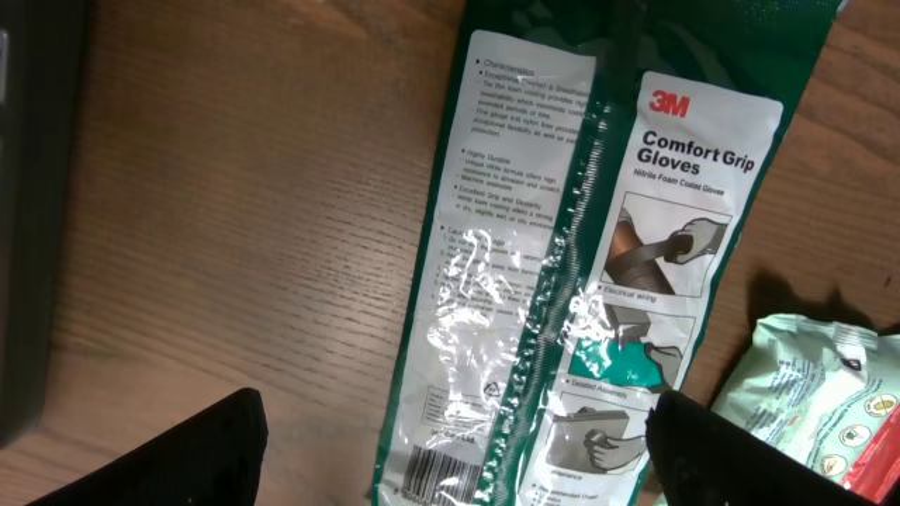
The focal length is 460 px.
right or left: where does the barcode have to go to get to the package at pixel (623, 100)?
right

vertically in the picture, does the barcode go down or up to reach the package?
up

